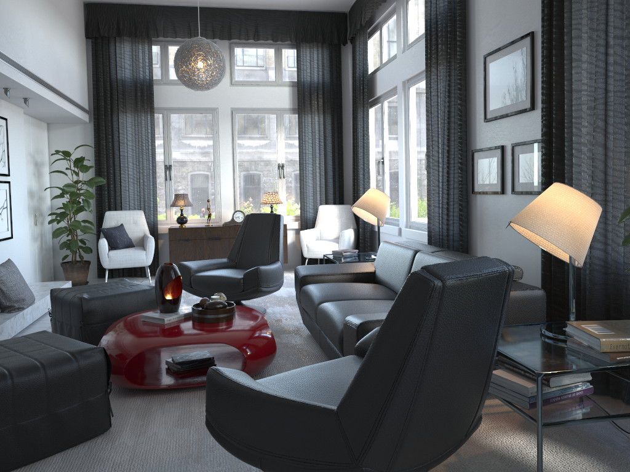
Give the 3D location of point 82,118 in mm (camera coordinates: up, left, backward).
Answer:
(1087, 2656, -6218)

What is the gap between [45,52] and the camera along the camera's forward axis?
4.89 m

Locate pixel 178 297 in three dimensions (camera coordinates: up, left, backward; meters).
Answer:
(-0.48, 0.77, -3.10)

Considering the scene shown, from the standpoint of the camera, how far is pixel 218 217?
695 cm

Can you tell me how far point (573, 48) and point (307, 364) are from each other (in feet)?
7.23

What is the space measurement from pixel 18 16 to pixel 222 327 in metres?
3.09

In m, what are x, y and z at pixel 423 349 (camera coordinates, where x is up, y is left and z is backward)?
(-0.33, -0.27, -1.34)

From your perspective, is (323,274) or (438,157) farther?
(438,157)

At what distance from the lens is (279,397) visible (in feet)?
5.06

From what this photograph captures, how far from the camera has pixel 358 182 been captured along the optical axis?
682 centimetres

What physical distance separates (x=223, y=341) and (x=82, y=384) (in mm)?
724

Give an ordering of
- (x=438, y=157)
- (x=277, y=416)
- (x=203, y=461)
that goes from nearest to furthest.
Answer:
(x=277, y=416) → (x=203, y=461) → (x=438, y=157)

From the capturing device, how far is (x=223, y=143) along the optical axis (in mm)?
6932

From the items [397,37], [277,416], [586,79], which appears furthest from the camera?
[397,37]

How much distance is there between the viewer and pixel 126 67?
6543 mm

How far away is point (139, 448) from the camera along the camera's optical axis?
217cm

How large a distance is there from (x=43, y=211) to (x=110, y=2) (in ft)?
8.51

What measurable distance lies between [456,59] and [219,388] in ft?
10.8

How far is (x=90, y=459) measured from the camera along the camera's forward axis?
6.86ft

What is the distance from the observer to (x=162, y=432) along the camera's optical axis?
2301 mm

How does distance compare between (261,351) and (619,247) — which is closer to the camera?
(619,247)

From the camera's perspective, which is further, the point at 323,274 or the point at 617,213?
the point at 323,274

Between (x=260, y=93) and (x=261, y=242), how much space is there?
288 cm
